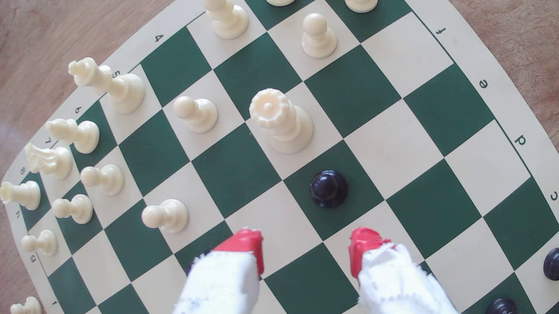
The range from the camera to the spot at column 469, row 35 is 8.0 in.
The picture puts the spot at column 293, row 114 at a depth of 6.9 in.
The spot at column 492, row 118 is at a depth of 7.7 in.
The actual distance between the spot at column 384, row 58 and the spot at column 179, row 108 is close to 4.3 in.
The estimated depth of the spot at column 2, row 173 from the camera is 10.3 in.
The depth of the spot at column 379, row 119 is 8.2 in.
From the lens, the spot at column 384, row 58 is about 8.3 in away.
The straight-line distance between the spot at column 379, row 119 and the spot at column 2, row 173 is 11.3 in.
